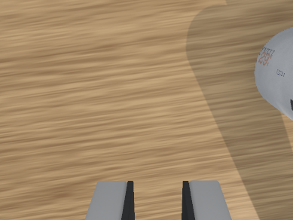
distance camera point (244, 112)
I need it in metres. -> roughly 0.267m
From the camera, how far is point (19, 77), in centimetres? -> roughly 25.4cm
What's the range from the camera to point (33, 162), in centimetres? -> roughly 28.1cm
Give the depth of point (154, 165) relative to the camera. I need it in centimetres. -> roughly 28.5cm
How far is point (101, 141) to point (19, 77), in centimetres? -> roughly 9.2cm
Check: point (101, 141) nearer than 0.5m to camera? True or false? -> true
